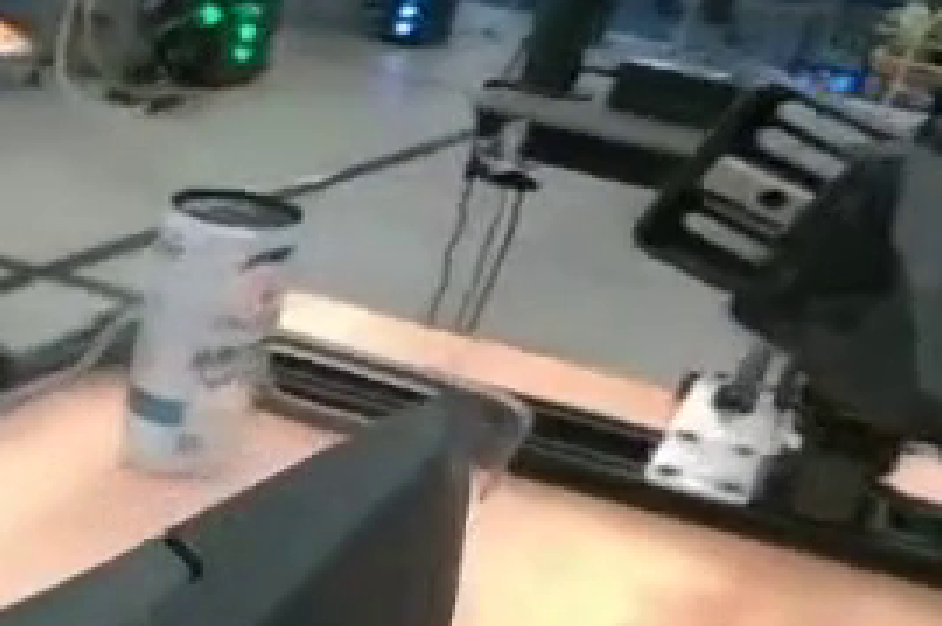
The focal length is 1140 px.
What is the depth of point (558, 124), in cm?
95.8
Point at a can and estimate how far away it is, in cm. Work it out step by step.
Position in the image: (222, 250)
Edge pixels: (142, 318), (269, 347)
Apparent span = √((269 − 142)² + (347 − 318)²) = 130 px
True span ≈ 5.5 cm
Depth = focal length × true span / apparent span = 1140 × 5.5 / 130 = 48.2 cm
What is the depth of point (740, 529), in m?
0.60
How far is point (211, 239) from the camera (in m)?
0.48
